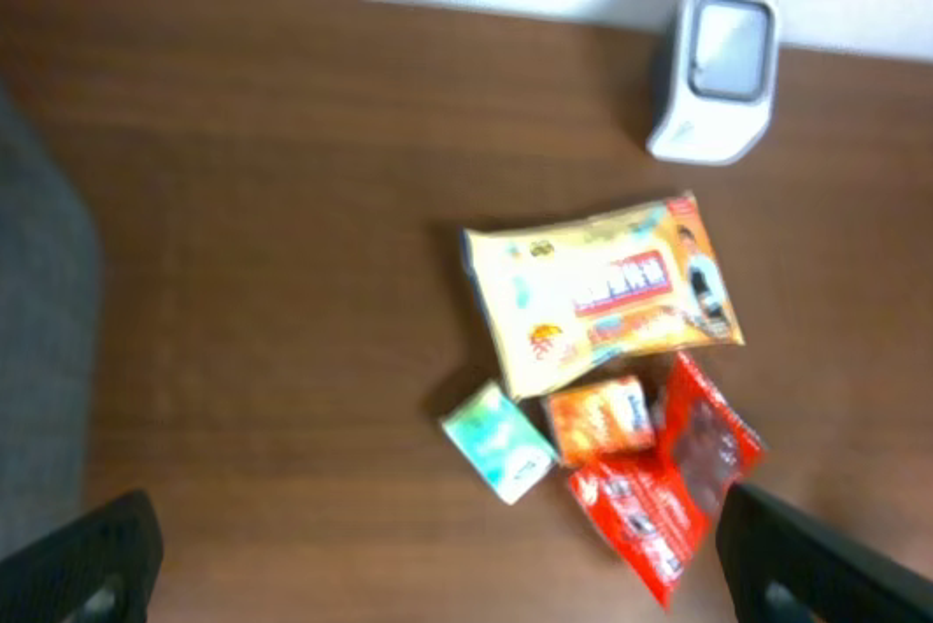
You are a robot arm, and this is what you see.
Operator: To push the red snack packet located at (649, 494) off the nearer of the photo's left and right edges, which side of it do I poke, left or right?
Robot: Left
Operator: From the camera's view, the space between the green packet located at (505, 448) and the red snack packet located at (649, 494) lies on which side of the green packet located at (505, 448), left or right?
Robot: Right
